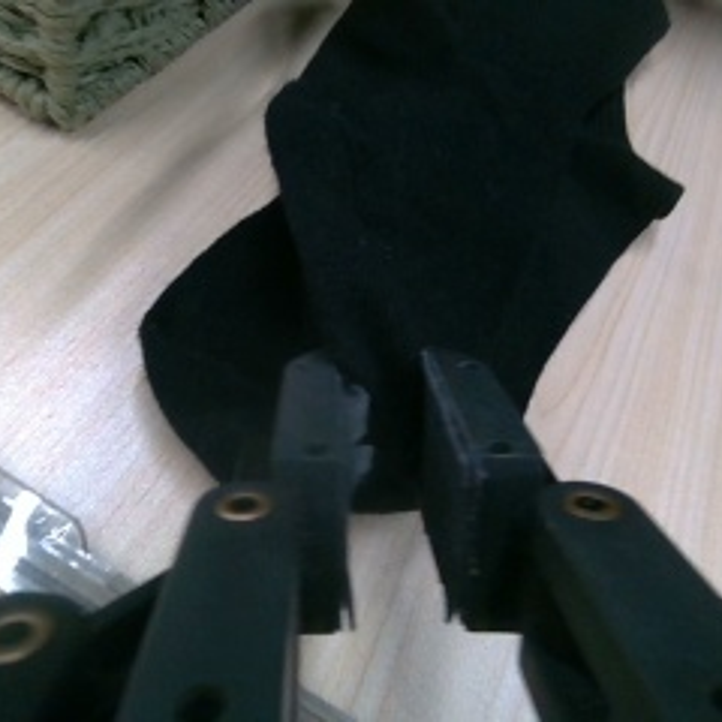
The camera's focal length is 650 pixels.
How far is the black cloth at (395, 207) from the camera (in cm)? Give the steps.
Real size ≈ 9.6 cm
Opposite edges: (269, 113), (562, 333)
Size in pixels = sqrt((562 - 269)^2 + (333 - 113)^2) = 366 px
Distance from the camera = focal length * real size / size in pixels = 650 * 9.6 / 366 = 17.0 cm
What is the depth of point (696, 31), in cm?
30.1
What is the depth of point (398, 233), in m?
0.17
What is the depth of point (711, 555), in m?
0.15
